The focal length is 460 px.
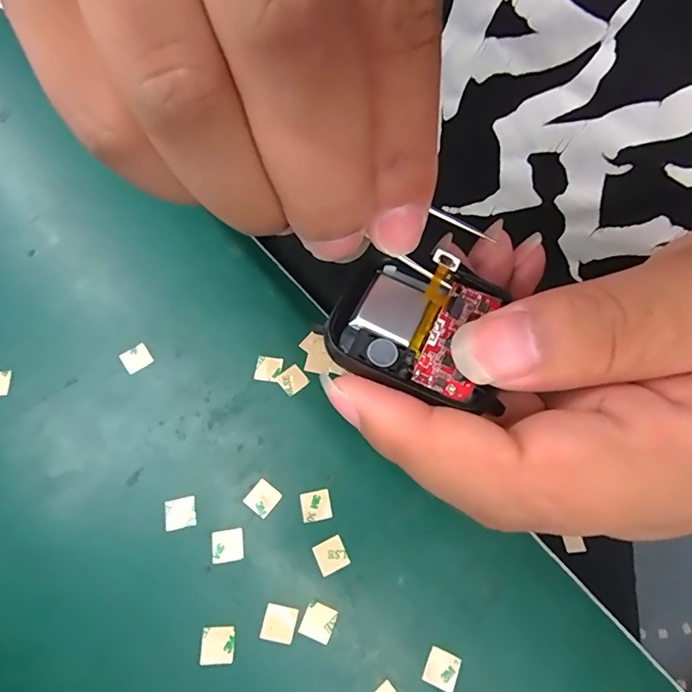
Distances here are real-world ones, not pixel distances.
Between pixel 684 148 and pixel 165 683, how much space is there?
300 millimetres

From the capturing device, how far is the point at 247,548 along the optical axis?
237 millimetres

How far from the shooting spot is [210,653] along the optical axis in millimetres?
217

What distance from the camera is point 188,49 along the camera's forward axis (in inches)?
2.93

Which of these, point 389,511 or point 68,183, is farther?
point 68,183

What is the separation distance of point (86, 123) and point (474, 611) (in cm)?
24.9

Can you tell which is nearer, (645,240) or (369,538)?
(645,240)

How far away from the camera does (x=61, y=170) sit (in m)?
0.340

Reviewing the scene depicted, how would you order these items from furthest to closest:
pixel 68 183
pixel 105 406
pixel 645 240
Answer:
pixel 68 183
pixel 105 406
pixel 645 240

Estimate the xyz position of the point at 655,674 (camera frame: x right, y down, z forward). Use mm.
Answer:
(152, 162, 213)

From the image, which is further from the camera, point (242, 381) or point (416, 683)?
point (242, 381)

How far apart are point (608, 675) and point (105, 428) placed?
29.0 cm

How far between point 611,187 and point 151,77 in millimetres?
157

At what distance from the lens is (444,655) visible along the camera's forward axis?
216mm

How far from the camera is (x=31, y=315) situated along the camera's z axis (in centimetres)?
29.7

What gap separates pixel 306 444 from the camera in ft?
0.857

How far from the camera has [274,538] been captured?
238mm

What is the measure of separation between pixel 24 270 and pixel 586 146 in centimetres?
33.0

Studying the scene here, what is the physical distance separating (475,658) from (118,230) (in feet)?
1.098

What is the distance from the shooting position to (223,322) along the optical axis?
293mm

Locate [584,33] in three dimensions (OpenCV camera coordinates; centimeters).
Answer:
(7.4, -9.6, 14.0)

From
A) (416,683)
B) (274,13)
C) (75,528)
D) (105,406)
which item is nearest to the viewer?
(274,13)

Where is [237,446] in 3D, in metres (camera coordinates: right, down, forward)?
(-0.061, 0.058, 0.261)
